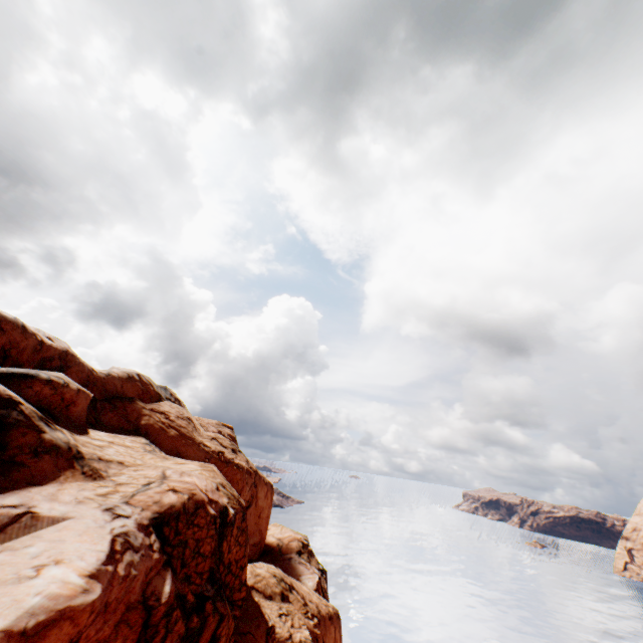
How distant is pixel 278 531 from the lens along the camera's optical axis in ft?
140

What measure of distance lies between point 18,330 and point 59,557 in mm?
16548

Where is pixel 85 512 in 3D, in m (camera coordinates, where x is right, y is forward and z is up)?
(-10.04, 13.70, -8.15)

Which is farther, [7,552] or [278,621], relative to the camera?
[278,621]

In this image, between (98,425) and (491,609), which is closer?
(98,425)

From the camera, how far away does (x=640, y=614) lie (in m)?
75.9

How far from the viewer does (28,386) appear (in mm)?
18266

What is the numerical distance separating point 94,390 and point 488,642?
73.3 meters

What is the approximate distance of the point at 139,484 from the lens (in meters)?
16.8

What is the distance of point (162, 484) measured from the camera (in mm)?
17234

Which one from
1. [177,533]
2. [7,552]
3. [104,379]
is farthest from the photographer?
[104,379]

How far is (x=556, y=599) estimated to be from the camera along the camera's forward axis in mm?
78250

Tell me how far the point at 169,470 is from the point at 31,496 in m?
6.62

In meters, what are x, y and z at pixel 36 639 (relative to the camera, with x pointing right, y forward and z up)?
(-7.64, 8.62, -8.53)

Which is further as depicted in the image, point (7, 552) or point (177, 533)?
point (177, 533)

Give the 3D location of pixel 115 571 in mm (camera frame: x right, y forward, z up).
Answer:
(-7195, 11203, -8700)

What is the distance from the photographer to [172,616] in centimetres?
1253

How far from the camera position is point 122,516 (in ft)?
46.2

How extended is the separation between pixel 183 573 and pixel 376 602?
68.8 metres

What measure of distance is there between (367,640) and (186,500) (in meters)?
54.7

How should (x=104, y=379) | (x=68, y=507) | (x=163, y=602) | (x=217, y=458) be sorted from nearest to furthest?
(x=163, y=602) → (x=68, y=507) → (x=104, y=379) → (x=217, y=458)

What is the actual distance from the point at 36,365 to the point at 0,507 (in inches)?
495

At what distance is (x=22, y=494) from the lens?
1336 centimetres
